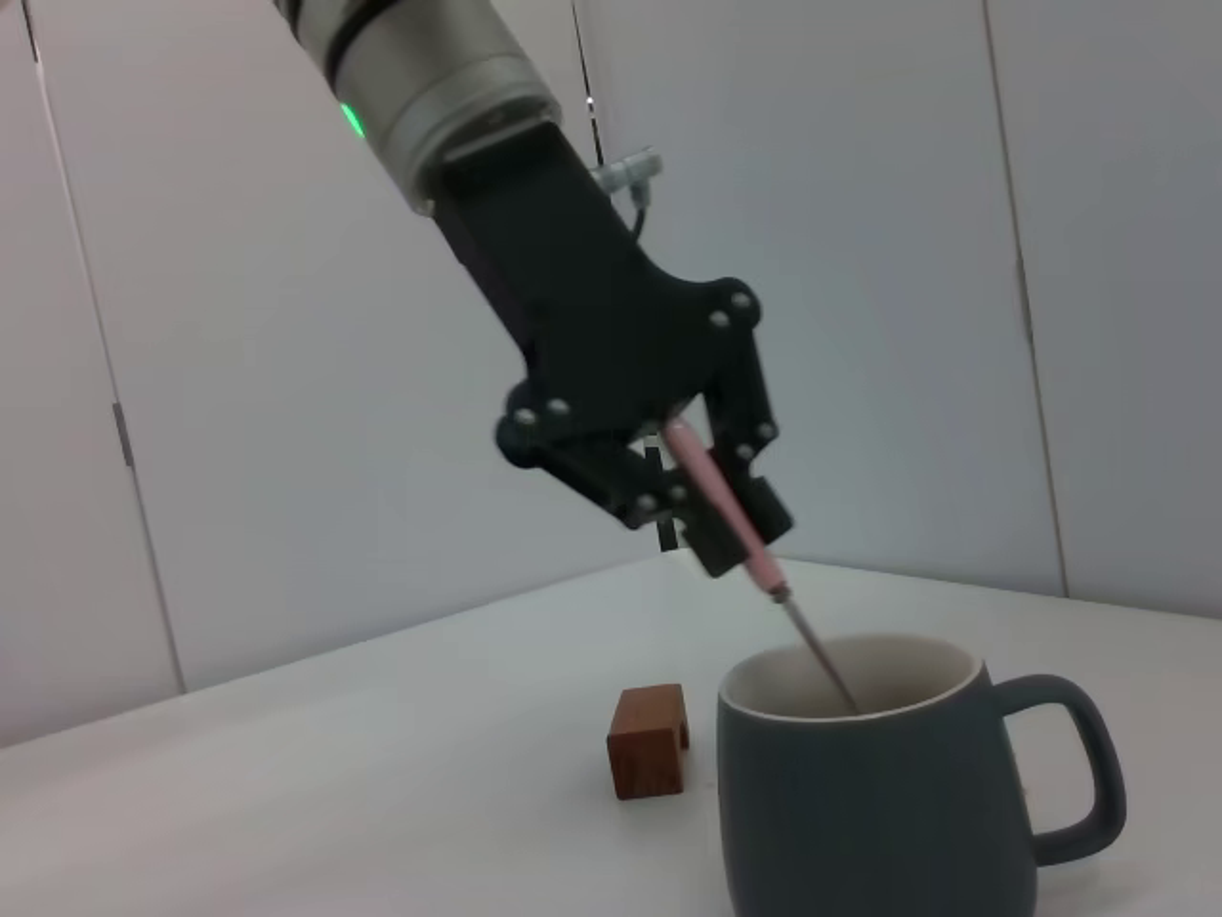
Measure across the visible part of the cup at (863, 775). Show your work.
True size ≈ 12.7 cm
Edge pixels: (720, 775), (1121, 775)
Size in the image = 1121 - 720 = 401 px
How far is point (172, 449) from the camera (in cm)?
85.4
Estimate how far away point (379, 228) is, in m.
0.92
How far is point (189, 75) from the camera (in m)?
0.85
